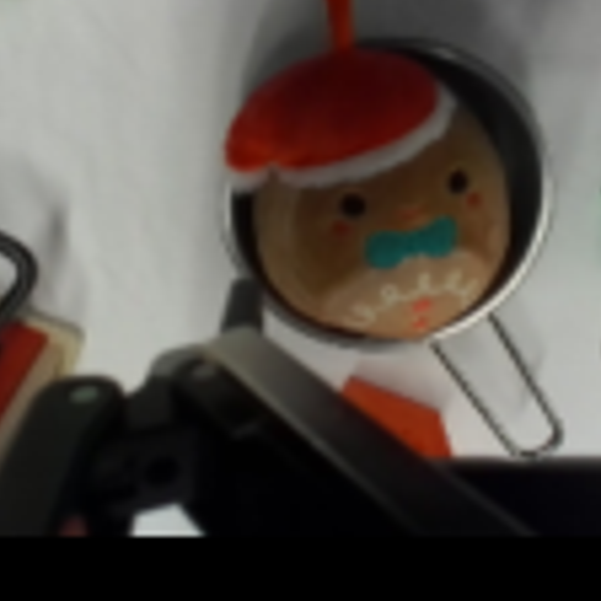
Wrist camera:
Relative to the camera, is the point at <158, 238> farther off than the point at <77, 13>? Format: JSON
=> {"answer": true}
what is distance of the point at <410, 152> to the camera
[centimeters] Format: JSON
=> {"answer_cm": 22.3}
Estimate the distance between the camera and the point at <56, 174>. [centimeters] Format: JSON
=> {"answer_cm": 29.9}
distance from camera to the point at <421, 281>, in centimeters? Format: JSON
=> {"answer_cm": 24.3}
